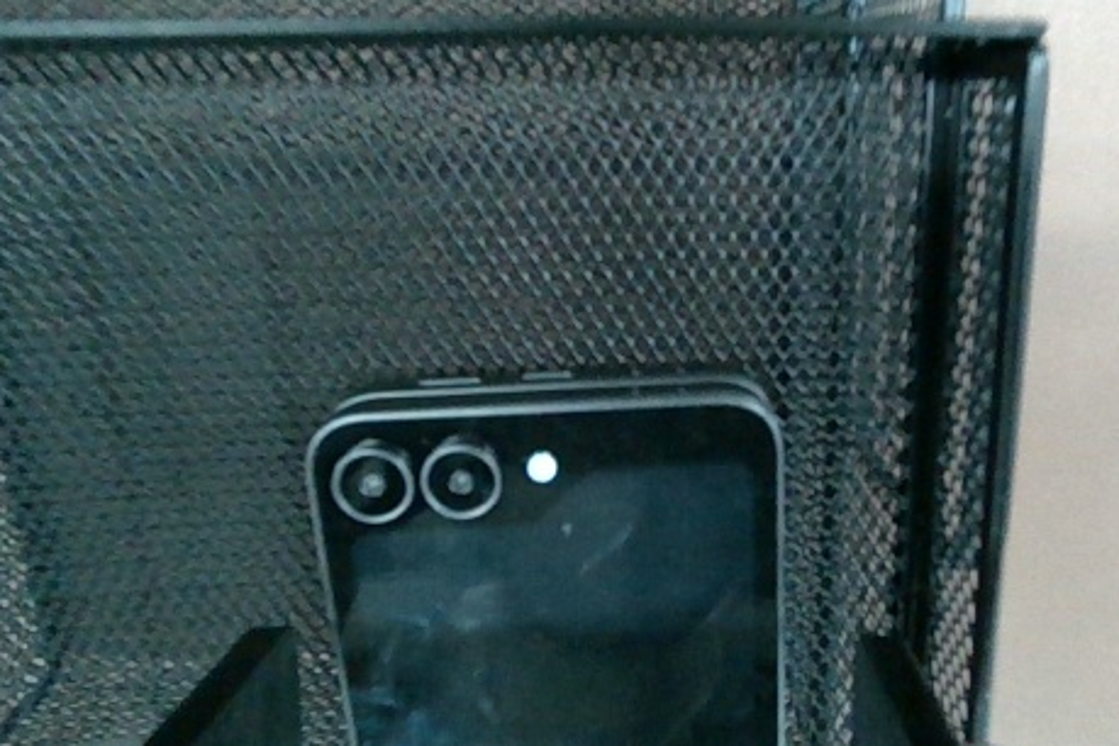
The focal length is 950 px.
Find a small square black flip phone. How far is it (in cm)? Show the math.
Position in the image: (547, 618)
Edge pixels: (336, 626), (779, 599)
Span in pixels = √((779 − 336)² + (626 − 599)²) = 444 px
Actual span ≈ 7.1 cm
Distance from the camera = focal length × actual span ÷ span in pixels = 950 × 7.1 ÷ 444 = 15.2 cm
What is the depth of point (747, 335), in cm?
28.6
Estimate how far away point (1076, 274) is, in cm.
29.2
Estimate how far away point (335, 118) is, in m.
0.27
